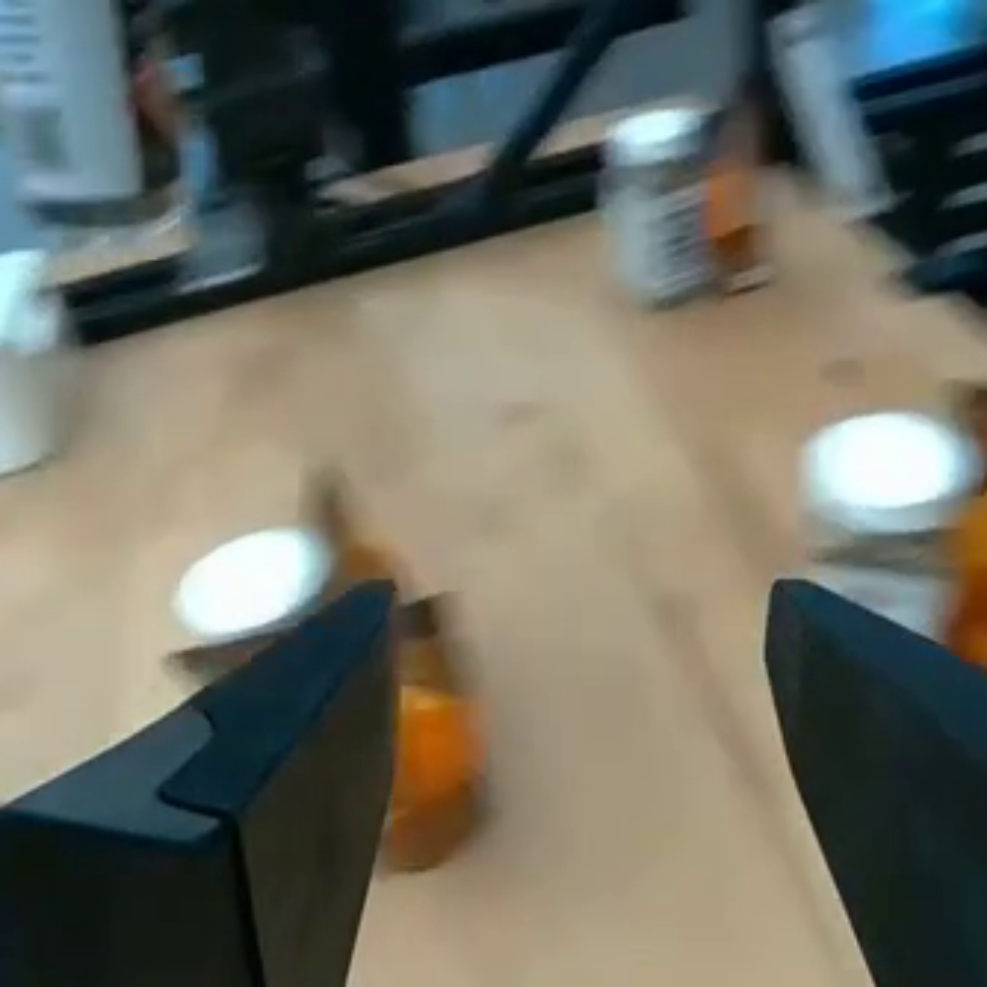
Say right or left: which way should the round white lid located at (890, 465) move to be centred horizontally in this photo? left
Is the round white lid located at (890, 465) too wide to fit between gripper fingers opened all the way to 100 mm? no
